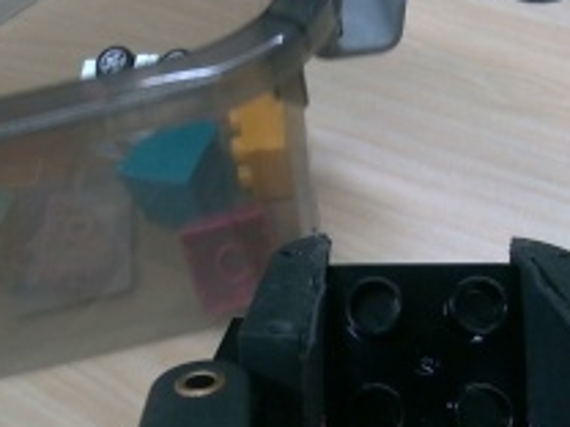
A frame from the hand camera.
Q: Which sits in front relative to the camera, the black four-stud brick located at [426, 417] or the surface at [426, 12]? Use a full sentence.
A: Out of the black four-stud brick located at [426, 417] and the surface at [426, 12], closest to the camera is the black four-stud brick located at [426, 417].
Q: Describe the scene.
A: A gripper holds a black studded brick over a light wood-grain surface. Beside it is a see-through plastic bin with teal, yellow-orange and dark pink blocks inside. Behind the bin, part of something white with dark wheels can be seen.
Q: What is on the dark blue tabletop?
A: The tabletop is not dark blue but pale wood-grain, and a plastic bin is on it.
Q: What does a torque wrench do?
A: It tightens a bolt or nut to a chosen torque.
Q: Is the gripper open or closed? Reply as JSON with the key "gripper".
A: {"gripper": "closed"}
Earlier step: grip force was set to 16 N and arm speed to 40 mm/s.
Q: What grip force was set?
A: 16 N
